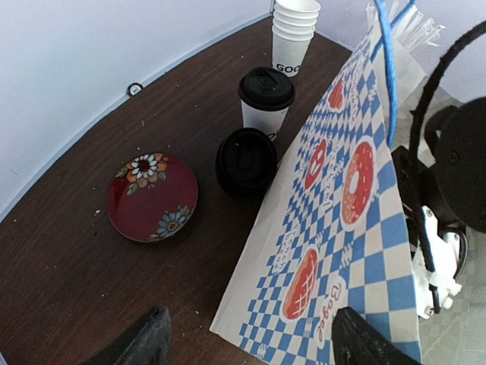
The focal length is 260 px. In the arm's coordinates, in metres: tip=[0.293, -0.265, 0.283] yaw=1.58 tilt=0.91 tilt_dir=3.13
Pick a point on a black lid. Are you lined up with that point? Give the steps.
Black lid: at (266, 89)
Going straight down, the gripper lands at: (245, 316)
Error right in the image ≈ 0.024 m
Error up in the image ≈ 0.301 m
Image right, in the arm's axes = (cos(yaw), sin(yaw)) = (cos(1.58), sin(1.58)) = (-0.009, 1.000)
Image up, in the arm's axes = (-sin(yaw), cos(yaw)) = (-1.000, -0.009)
Move = error right × image right + error up × image up = 0.024 × (-0.009, 1.000) + 0.301 × (-1.000, -0.009) = (-0.301, 0.021) m
New position = tip + move = (0.293, -0.265) + (-0.301, 0.021) = (-0.008, -0.244) m
Distance to move = √((-0.301)² + 0.021²) = 0.302 m
Lined up (within 0.02 m)? 0.302 ≥ 0.02, so no
